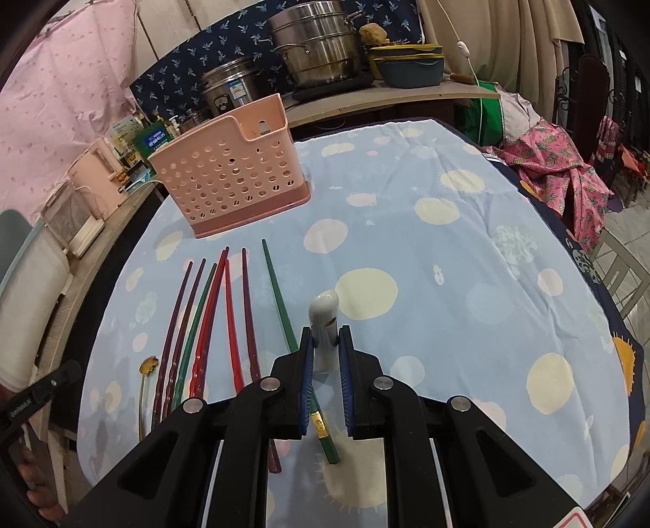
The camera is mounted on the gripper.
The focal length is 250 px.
Operator: Can you tell how far the white ceramic spoon at 323,320 is from the camera in mm?
Robot: 113 millimetres.
Operator: How far away from the viewer does the tablecloth at 466,264 sit in mm?
Robot: 196 millimetres.
Operator: depth from camera for the spot at 291,230
[mm]
Robot: 285 millimetres.
Operator: Distance from camera: which is greater, the spot at 503,381 or the green chopstick at 280,300?
Robot: The green chopstick at 280,300.
